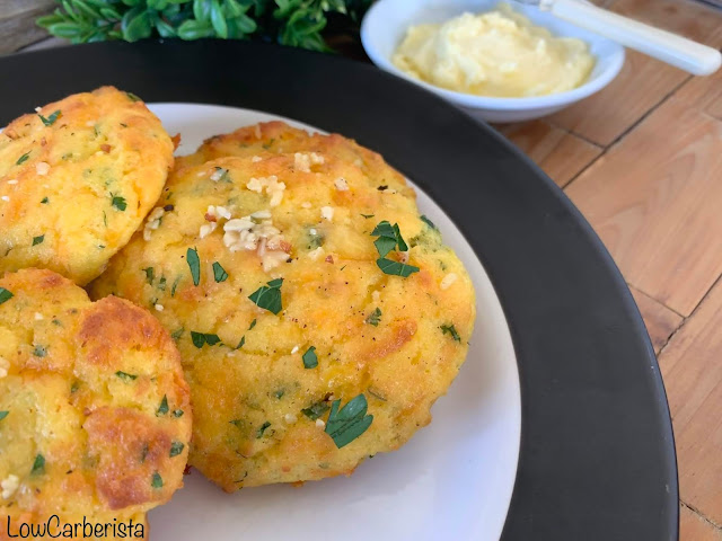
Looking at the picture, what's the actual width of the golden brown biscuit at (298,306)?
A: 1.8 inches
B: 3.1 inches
B

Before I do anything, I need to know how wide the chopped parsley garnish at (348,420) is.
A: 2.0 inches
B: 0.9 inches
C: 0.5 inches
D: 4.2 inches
C

